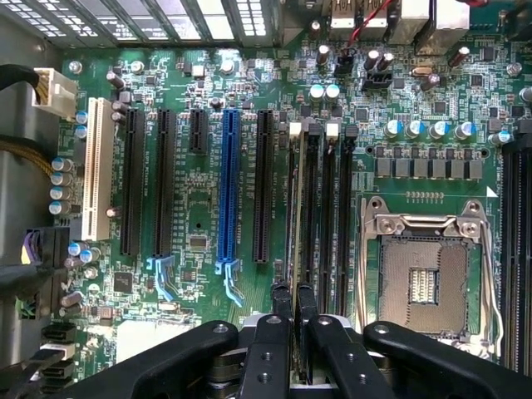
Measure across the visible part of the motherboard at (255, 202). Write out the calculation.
True size ≈ 27.0 cm
Edges: (52, 212), (502, 192)
Apparent size = √((502 − 52)² + (212 − 192)²) = 450 px
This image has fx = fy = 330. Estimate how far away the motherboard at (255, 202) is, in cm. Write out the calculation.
Depth = focal length × true size / apparent size = 330 × 27.0 / 450 = 19.8 cm
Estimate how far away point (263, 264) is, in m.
0.198
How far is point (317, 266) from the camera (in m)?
0.193
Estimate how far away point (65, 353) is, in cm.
19.8
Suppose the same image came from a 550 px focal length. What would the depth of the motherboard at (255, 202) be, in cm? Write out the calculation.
Depth = focal length × true size / apparent size = 550 × 27.0 / 450 = 33.0 cm
